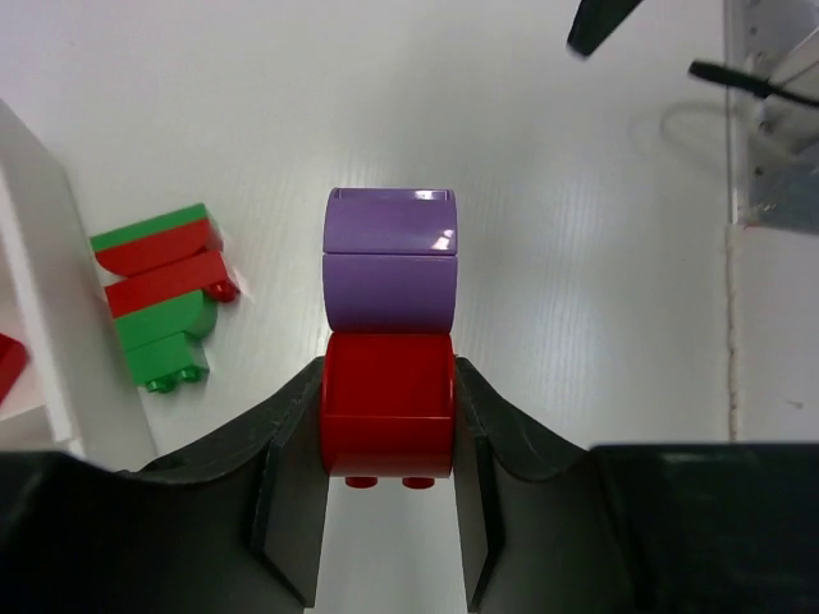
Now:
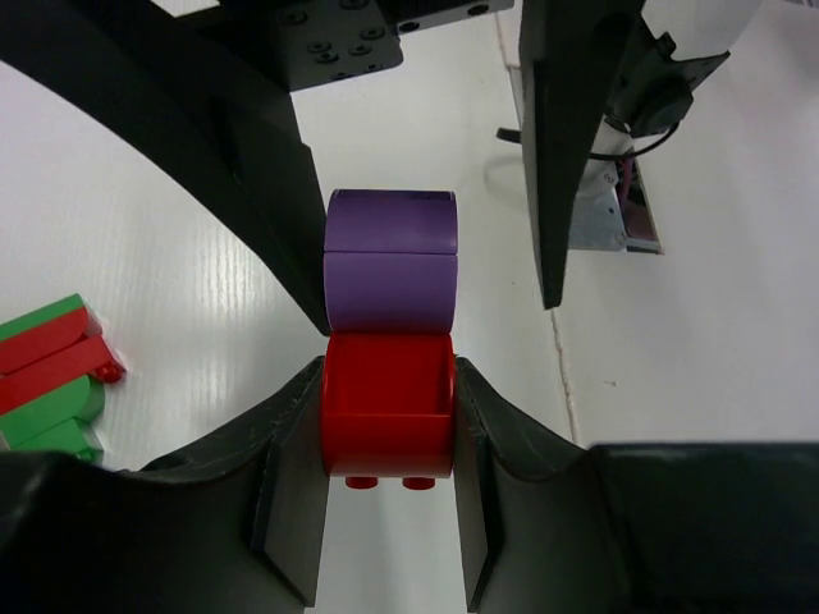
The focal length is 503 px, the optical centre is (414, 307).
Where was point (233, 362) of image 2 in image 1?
hidden
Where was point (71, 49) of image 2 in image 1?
moved
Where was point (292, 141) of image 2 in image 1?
moved
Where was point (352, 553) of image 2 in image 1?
[445, 533]
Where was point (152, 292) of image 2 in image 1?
[277, 213]
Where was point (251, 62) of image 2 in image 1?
moved
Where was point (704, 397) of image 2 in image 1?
out of view
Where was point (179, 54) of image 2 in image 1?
moved
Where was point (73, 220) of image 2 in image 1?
[210, 128]
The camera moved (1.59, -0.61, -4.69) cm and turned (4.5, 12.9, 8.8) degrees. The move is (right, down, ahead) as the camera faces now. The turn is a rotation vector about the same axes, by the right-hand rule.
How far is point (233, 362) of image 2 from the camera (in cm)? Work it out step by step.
Same point in image 1: hidden, so can't triangulate
Estimated depth ≈ 34.0 cm
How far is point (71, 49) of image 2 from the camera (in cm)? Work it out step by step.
Same point in image 1: it moved, so can't triangulate
Estimated depth ≈ 8.4 cm
